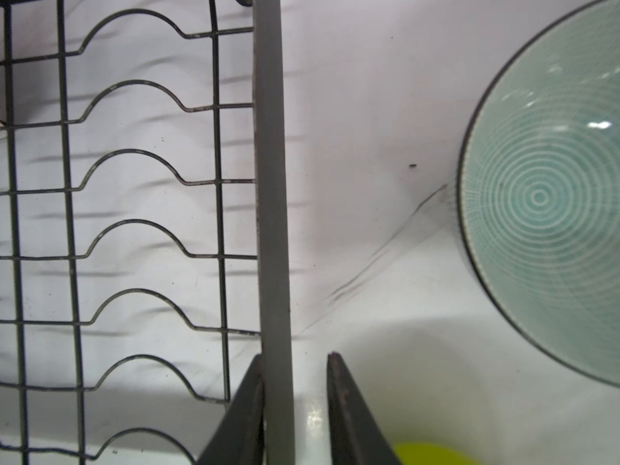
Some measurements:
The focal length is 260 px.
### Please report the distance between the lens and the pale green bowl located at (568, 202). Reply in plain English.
Close to 126 mm.

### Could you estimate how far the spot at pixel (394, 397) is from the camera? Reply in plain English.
Looks like 153 mm.

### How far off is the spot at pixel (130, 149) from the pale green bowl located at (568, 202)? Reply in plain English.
approx 224 mm

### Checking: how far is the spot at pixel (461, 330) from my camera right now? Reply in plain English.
Roughly 147 mm from the viewpoint.

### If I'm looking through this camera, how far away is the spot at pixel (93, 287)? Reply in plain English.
It's 152 mm away.

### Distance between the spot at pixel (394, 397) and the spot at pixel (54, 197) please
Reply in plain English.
The distance is about 228 mm.

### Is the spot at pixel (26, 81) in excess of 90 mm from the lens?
yep

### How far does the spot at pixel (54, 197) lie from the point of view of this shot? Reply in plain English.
That's 148 mm.

